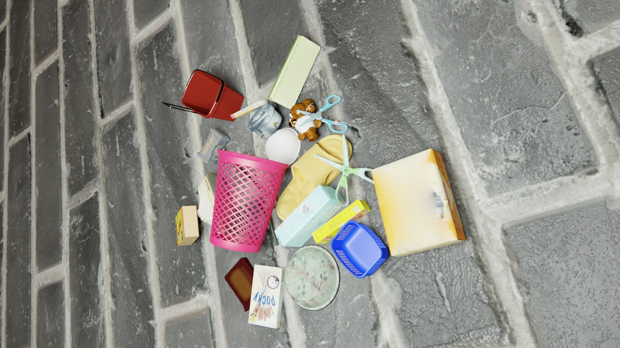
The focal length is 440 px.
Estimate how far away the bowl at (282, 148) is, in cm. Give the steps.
Edges: (288, 127), (288, 165)
True span across the view ≈ 10.1 cm
Span in the image = 165 - 127 = 38 px
Depth = focal length · true span / span in the image = 440 · 10.1 / 38 = 116.9 cm
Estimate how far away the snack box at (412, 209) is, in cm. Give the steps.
Edges: (404, 157), (430, 249)
True span across the view ≈ 20.1 cm
Span in the image = √((430 - 404)² + (249 - 157)²) = 96 px
Depth = focal length · true span / span in the image = 440 · 20.1 / 96 = 92.1 cm
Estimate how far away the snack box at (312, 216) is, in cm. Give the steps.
Edges: (281, 244), (335, 190)
True span across the view ≈ 18.6 cm
Span in the image = √((335 - 281)² + (244 - 190)²) = 76 px
Depth = focal length · true span / span in the image = 440 · 18.6 / 76 = 107.7 cm
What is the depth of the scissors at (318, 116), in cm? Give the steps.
Edges: (295, 125), (348, 125)
True span across the view ≈ 13.1 cm
Span in the image = 348 - 295 = 53 px
Depth = focal length · true span / span in the image = 440 · 13.1 / 53 = 108.8 cm
